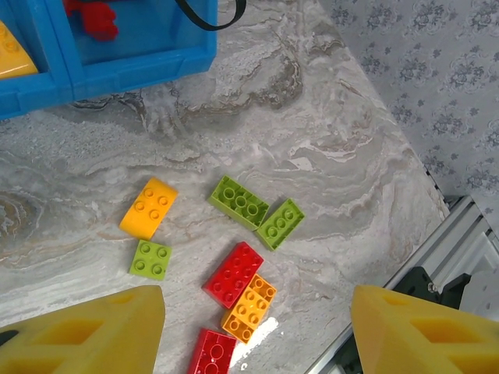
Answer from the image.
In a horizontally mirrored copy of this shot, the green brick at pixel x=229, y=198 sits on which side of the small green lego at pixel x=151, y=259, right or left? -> left
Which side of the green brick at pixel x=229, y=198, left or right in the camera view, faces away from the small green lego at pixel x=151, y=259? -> right
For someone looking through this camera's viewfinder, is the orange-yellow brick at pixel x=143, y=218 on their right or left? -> left
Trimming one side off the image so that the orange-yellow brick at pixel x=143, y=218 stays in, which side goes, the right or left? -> right
